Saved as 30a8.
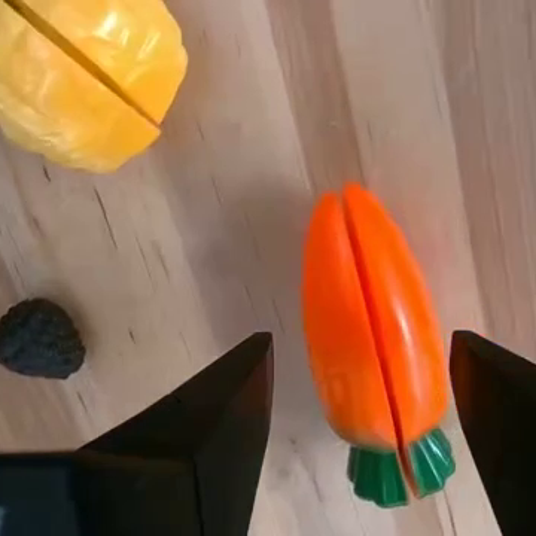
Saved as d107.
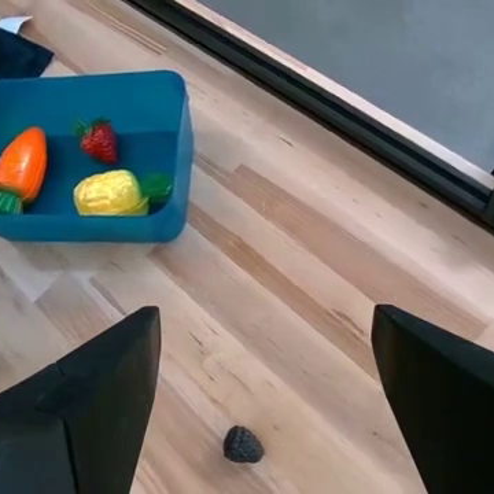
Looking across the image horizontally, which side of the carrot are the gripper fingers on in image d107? right
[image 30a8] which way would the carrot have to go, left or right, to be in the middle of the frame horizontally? left
